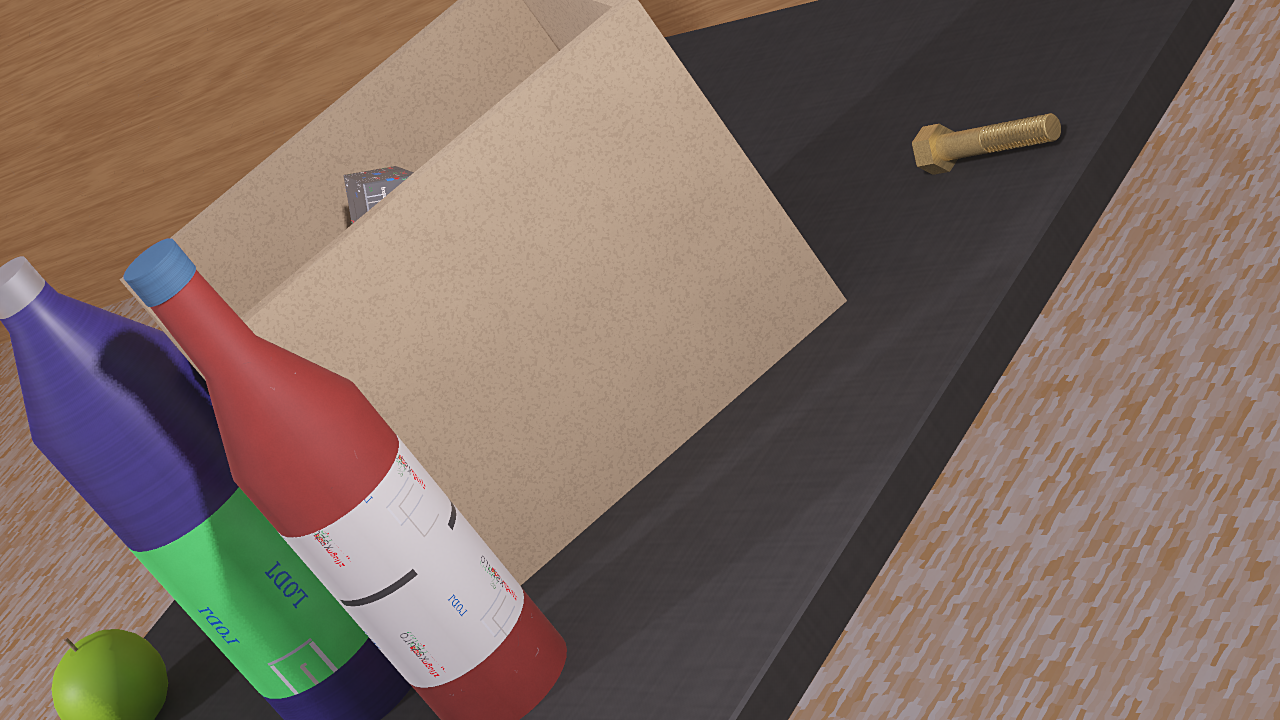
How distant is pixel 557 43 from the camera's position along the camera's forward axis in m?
1.560

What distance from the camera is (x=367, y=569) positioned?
128.0 cm

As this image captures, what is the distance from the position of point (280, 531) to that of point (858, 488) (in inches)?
11.42

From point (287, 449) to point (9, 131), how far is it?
155.54 inches

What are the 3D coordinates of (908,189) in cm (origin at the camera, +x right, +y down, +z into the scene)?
(15.8, -10.1, 153.2)

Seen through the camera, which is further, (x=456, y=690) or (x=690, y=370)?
(x=690, y=370)

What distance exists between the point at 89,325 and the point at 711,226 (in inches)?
13.41

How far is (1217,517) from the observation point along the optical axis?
267.6 cm

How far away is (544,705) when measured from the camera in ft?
4.350

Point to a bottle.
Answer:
[184,500]

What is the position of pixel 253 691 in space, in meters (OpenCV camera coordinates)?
(-0.226, 0.194, 1.522)

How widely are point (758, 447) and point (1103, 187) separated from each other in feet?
0.801

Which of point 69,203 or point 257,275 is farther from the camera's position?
point 69,203

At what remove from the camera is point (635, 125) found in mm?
1395

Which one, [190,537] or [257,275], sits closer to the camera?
[190,537]

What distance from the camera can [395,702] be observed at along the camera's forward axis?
1.413 m

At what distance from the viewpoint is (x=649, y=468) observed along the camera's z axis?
1.449 meters

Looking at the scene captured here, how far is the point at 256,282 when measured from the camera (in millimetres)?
1534
